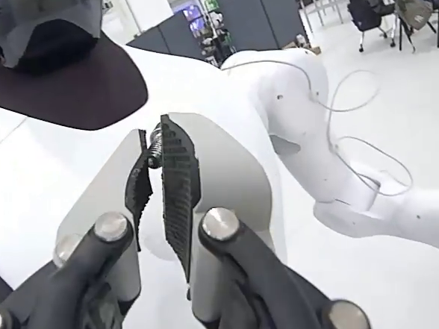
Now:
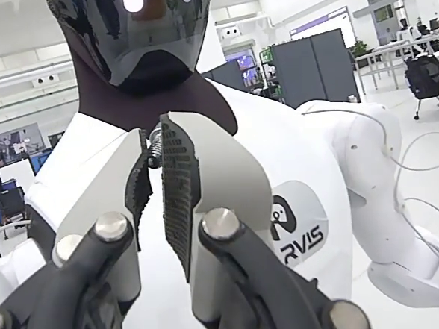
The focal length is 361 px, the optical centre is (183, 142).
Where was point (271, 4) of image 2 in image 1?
out of view
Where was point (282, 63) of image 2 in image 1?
[228, 9]
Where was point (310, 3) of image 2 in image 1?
out of view
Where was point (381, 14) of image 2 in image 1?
out of view
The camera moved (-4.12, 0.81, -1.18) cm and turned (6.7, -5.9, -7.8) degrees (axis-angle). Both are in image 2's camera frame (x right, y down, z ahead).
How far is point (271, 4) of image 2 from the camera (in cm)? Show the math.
Match in image 1: out of view, so can't triangulate
Depth ≈ 656.8 cm
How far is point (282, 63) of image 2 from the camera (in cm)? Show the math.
Match in image 1: (228, 9)
Lens distortion: small
Corrected for the turn = (228, 9) rotated by (-6.7, 5.9, 7.8) degrees = (279, 63)
Shift in x = 279 − 282 = -3 px, too small to triangulate
Depth ≈ 413.9 cm
